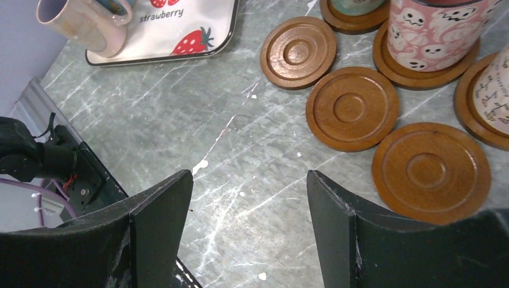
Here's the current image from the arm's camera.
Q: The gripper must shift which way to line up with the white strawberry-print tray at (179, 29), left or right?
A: Left.
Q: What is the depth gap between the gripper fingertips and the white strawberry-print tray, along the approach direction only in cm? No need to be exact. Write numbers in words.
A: Thirty-eight centimetres.
